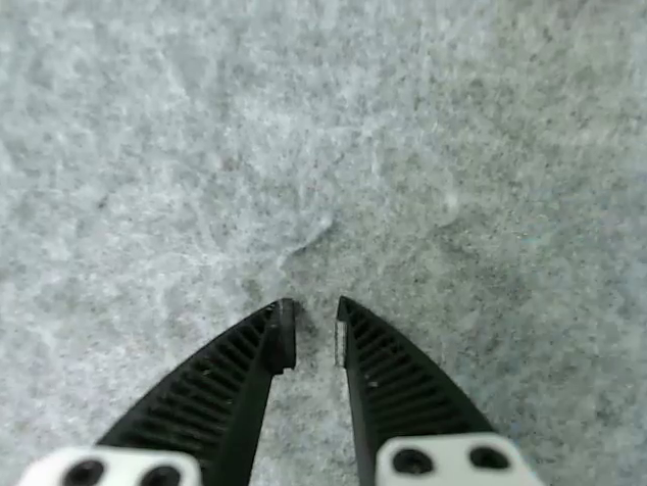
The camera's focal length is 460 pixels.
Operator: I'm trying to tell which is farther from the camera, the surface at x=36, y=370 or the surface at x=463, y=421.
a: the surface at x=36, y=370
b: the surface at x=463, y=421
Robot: a
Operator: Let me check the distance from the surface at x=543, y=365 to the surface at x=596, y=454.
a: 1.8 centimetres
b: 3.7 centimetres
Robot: b
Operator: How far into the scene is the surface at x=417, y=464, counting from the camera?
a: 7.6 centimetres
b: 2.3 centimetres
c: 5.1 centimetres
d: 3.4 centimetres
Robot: a
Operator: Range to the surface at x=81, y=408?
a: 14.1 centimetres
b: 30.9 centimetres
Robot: a
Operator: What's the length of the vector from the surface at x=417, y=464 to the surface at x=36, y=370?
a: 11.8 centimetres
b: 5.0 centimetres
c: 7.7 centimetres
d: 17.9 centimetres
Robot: a
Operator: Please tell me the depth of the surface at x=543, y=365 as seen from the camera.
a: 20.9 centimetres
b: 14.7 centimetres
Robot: b
